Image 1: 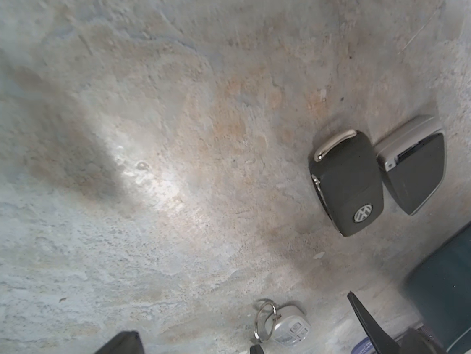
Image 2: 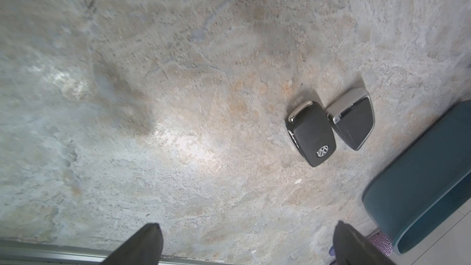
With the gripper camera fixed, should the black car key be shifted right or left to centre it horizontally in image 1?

Left

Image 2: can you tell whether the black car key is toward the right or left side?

Right

